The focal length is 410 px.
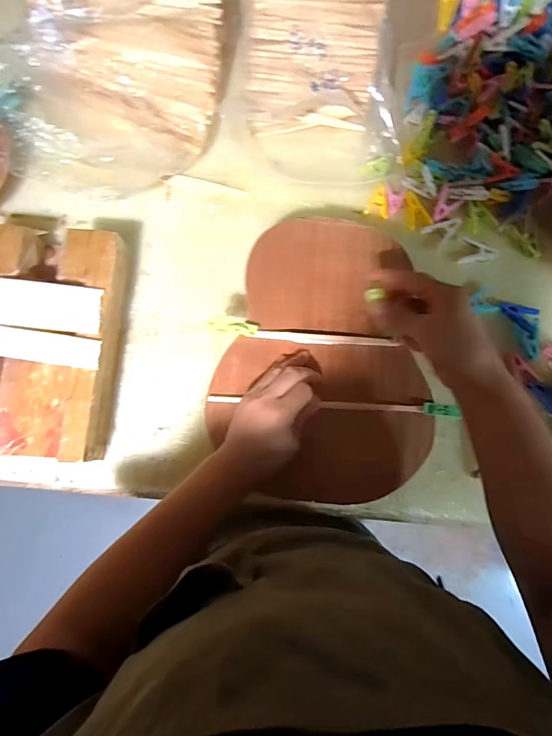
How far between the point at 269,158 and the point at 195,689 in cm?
59.2

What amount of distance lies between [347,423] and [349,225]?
236mm

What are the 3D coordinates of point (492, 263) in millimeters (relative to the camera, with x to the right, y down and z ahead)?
(295, -143, 557)

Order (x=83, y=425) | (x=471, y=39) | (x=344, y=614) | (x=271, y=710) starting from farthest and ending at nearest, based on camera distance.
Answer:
(x=471, y=39) > (x=83, y=425) > (x=344, y=614) > (x=271, y=710)

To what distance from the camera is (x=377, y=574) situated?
0.924 ft

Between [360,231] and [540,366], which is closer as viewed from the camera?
[360,231]

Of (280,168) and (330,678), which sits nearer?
(330,678)

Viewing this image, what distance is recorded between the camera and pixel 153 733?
17.0cm

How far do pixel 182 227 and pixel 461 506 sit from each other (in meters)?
0.512

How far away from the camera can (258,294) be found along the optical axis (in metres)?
0.481

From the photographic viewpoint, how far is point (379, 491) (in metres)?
0.442

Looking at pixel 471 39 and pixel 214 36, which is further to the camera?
pixel 471 39

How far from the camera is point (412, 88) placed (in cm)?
59.4

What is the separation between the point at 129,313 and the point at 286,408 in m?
0.268

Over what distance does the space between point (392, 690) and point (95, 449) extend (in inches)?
15.29

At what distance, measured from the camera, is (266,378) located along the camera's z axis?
0.436 meters

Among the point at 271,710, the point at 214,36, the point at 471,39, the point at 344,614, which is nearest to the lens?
the point at 271,710

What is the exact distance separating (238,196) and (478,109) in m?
0.359

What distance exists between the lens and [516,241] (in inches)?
22.21

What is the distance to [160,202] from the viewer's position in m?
0.552

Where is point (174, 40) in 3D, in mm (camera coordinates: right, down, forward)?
(-130, -422, 528)

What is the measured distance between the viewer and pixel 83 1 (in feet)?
1.656

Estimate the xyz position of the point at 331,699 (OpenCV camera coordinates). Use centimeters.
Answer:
(2.5, 14.9, 18.5)
